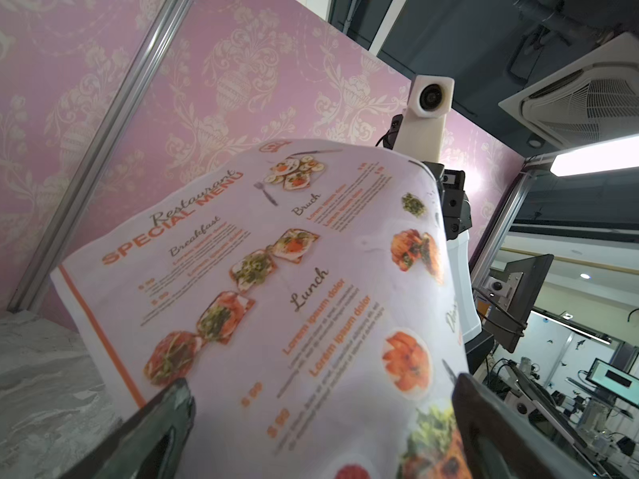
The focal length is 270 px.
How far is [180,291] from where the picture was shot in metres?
0.140

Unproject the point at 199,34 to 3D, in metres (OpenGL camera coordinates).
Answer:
(-0.298, 0.478, -0.664)

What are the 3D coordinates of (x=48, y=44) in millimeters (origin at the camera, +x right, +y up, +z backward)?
(-452, 305, -447)

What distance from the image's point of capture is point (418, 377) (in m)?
0.104

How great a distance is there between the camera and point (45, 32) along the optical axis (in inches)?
17.08

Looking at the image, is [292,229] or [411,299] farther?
[292,229]

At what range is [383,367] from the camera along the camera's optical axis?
110 millimetres

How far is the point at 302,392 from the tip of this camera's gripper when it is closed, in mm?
12

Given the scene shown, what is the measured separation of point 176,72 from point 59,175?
344mm

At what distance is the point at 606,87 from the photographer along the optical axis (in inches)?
69.42

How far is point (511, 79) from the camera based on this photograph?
242.6 centimetres

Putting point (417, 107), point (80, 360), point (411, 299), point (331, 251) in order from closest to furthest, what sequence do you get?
point (411, 299)
point (331, 251)
point (417, 107)
point (80, 360)

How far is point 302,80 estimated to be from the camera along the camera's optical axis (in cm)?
70.4

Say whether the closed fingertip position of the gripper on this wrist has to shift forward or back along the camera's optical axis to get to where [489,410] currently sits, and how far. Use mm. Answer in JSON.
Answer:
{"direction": "back", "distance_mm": 20}

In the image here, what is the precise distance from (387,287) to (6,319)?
0.851 meters

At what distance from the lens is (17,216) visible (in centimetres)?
54.6

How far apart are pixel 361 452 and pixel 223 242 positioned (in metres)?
0.119

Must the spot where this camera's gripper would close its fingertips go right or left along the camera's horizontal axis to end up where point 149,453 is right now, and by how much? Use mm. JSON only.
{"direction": "left", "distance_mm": 48}

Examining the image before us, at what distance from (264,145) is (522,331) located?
2.174ft

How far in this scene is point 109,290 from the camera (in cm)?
14.5

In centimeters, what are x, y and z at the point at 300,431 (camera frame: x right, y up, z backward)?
(-0.7, -6.3, -9.6)

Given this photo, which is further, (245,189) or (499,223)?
(499,223)

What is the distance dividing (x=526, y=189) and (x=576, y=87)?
6.131 feet

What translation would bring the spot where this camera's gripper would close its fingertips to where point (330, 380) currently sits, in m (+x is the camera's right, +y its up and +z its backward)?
(0.003, -0.003, -0.010)

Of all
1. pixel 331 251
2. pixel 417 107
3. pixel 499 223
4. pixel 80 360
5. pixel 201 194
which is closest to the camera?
pixel 331 251

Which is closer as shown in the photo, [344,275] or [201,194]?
[344,275]

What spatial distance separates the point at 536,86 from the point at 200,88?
8.288ft
